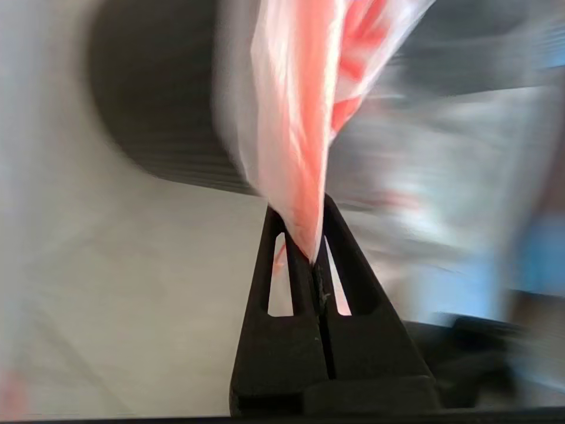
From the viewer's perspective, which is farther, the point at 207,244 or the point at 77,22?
the point at 207,244

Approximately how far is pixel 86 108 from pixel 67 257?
0.128 metres

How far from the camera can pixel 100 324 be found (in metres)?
0.340

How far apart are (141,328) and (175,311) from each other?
0.131 feet

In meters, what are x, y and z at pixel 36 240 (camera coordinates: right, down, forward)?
(-0.200, 0.023, 0.295)

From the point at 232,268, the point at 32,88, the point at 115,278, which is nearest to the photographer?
the point at 32,88

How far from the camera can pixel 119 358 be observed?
14.07 inches

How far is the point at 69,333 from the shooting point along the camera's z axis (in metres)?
0.321

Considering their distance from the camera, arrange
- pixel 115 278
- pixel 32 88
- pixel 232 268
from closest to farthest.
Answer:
1. pixel 32 88
2. pixel 115 278
3. pixel 232 268

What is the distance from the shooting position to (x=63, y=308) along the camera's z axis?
0.315m

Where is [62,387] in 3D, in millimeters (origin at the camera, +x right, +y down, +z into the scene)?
(-196, 156, 321)

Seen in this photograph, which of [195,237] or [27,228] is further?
[195,237]

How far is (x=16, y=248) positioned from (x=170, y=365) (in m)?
0.202

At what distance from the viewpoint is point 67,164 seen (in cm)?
30.7

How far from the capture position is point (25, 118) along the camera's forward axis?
10.93 inches

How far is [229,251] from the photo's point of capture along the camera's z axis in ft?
1.454

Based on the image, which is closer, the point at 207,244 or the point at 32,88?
the point at 32,88

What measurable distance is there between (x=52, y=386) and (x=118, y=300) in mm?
88

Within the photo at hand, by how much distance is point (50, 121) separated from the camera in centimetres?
29.5

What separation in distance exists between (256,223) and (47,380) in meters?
0.269

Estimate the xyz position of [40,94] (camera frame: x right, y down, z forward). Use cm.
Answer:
(-18.9, -9.2, 28.5)

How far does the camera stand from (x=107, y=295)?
343 millimetres

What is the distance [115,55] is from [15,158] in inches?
4.50
